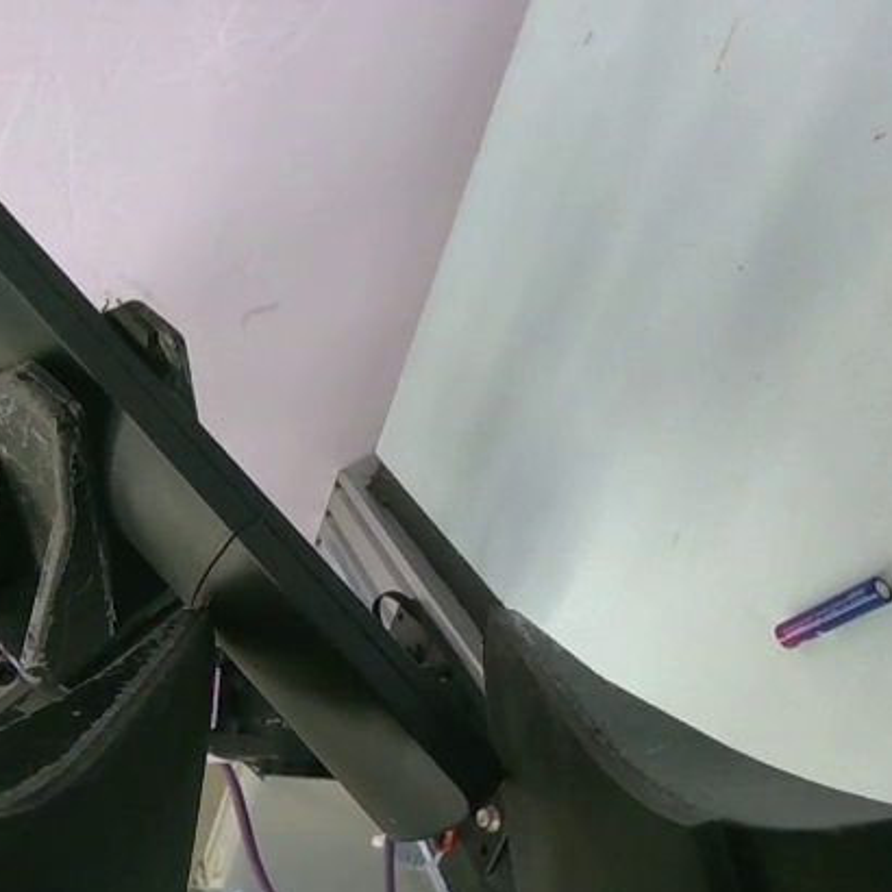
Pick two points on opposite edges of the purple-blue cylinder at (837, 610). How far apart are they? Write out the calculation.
Actual size: about 4.4 cm
Edges: (777, 640), (891, 585)
Size in the image = sqrt((891 - 777)^2 + (640 - 585)^2) = 127 px
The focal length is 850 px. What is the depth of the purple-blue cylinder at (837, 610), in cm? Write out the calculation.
Distance from the camera = focal length * actual size / size in the image = 850 * 4.4 / 127 = 29.4 cm
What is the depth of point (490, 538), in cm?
53.8
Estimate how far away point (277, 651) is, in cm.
14.0
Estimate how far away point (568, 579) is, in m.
0.458
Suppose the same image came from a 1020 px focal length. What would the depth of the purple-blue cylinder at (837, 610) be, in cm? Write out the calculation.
Distance from the camera = focal length * actual size / size in the image = 1020 * 4.4 / 127 = 35.3 cm
